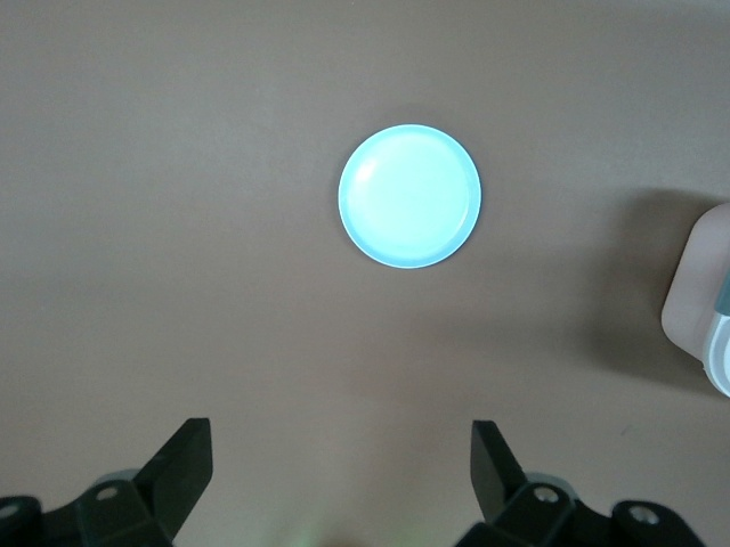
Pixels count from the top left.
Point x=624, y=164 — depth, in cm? 56.7 cm
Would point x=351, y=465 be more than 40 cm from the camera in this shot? yes
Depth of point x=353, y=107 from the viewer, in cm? 58.0 cm
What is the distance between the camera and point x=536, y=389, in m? 0.626 m
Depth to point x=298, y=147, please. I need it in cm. 59.5 cm
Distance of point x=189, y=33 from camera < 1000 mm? yes
